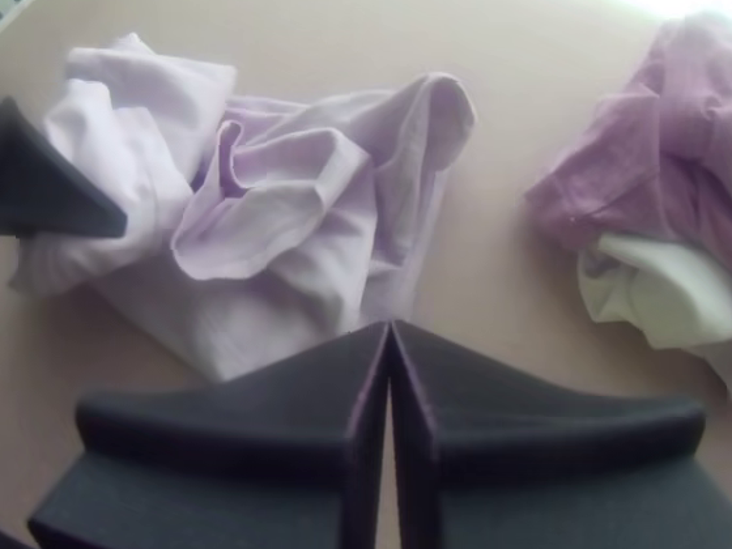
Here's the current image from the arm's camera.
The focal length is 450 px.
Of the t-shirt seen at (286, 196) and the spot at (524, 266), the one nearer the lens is the t-shirt seen at (286, 196).
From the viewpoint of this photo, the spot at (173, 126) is 0.227m away.
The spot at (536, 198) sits 0.229m from the camera.
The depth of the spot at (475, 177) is 0.270m.
